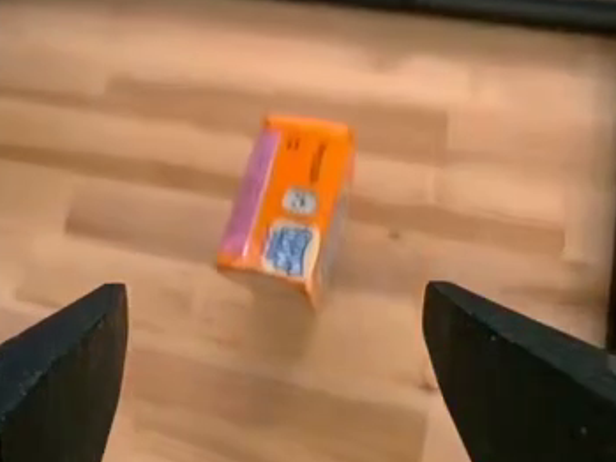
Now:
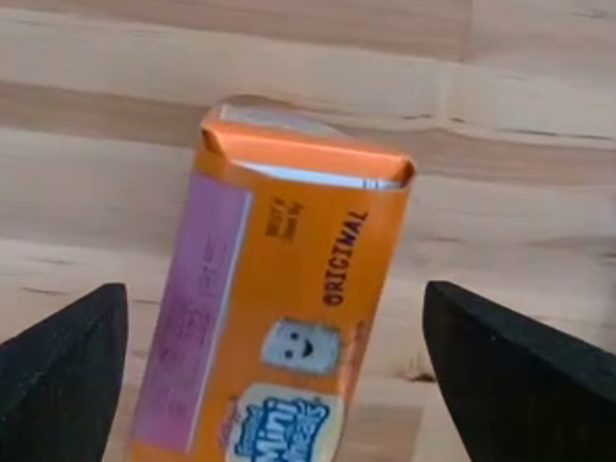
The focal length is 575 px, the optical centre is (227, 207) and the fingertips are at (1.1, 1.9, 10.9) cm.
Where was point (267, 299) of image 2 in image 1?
[286, 175]
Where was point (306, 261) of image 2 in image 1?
[302, 159]
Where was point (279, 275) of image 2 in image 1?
[291, 165]
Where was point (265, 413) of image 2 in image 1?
[281, 235]
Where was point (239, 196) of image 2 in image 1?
[275, 135]
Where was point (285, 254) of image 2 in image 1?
[293, 156]
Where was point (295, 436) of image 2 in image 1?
[296, 250]
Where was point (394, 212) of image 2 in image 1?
[343, 148]
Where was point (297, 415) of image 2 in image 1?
[296, 236]
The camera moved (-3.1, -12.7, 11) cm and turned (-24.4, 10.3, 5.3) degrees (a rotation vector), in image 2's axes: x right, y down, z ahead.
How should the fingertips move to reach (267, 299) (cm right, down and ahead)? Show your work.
In image 1: (286, 175)
Lens distortion: small
Corrected for the turn = (286, 175) rotated by (24.4, -10.3, -5.3) degrees = (166, -95)
Disparity in y = -95 - 299 = -394 px
Pixels from centre = -95 - 207 = -302 px
Depth = (focal length · move down - pixels from centre · move ahead) / disparity = (575 · (-12.7) - (-302) · 11) / (-394) = (-7302.5 - (-3322)) / (-394) = -3980.5 / (-394) = 10.1 cm
Right of the camera = (x - centre x) · depth / focal length = (267 - 227) · 10.1 / 575 = 0.7 cm
Down from the camera = (y - centre y) · depth / focal length = (299 - 207) · 10.1 / 575 = 1.6 cm
Offset = (right, down, depth) - fingertips = (0.7, 1.6, 10.1) - (1.1, 1.9, 10.9) = (-0.4, -0.3, -0.8) cm
Between the fingers? yes
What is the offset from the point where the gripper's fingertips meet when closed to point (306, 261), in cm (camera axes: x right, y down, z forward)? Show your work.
In image 1: (302, 159)
Lens distortion: small
Corrected for the turn = (302, 159) rotated by (24.4, -10.3, -5.3) degrees = (182, -116)
Disparity in y = -116 - 261 = -377 px
Pixels from centre = -116 - 207 = -323 px
Depth = (focal length · move down - pixels from centre · move ahead) / disparity = (575 · (-12.7) - (-323) · 11) / (-377) = (-7302.5 - (-3553)) / (-377) = -3749.5 / (-377) = 9.9 cm
Right of the camera = (x - centre x) · depth / focal length = (306 - 227) · 9.9 / 575 = 1.4 cm
Down from the camera = (y - centre y) · depth / focal length = (261 - 207) · 9.9 / 575 = 0.9 cm
Offset = (right, down, depth) - fingertips = (1.4, 0.9, 9.9) - (1.1, 1.9, 10.9) = (0.3, -1.0, -1.0) cm
Between the fingers? maybe
